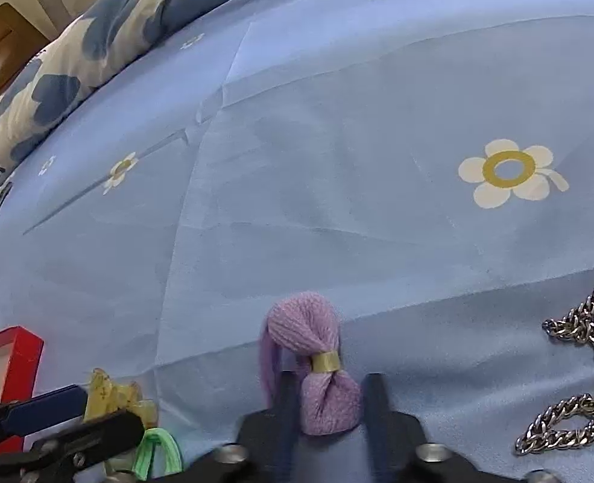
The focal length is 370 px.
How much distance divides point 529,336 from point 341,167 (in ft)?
0.418

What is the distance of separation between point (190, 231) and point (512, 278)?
0.584 feet

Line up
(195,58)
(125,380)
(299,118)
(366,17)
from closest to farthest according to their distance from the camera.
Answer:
(125,380)
(299,118)
(366,17)
(195,58)

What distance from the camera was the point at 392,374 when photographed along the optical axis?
122 millimetres

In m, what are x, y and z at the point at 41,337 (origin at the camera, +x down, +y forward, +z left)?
(0.073, 0.255, 0.221)

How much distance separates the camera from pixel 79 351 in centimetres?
21.6

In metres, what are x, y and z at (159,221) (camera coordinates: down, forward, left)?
(-0.016, 0.247, 0.096)

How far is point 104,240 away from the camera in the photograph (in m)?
0.276

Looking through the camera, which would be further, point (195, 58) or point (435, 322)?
point (195, 58)

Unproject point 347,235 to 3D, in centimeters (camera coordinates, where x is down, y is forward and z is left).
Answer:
(-0.3, 16.9, -2.3)

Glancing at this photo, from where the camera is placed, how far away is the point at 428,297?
0.434 ft

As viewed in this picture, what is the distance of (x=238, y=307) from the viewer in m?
0.171

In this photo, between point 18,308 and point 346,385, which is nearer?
point 346,385

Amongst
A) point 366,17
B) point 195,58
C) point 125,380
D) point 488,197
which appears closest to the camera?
point 488,197

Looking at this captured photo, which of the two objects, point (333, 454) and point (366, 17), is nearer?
point (333, 454)

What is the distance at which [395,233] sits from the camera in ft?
0.518

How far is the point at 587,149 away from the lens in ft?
0.446

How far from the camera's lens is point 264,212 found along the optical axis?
0.201 m

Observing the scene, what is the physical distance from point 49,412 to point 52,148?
2.075ft

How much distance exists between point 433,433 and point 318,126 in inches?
7.34

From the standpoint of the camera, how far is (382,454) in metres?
0.076

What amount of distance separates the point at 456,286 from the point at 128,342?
17.7 centimetres

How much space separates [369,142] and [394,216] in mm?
57
